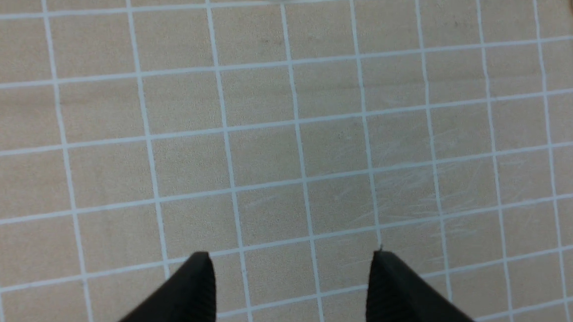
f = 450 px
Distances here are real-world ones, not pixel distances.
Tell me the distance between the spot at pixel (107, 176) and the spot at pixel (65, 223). roughly 3.7 cm
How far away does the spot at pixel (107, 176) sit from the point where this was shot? 27.4 cm from the camera.
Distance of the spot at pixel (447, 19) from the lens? It's about 32.4 cm away.
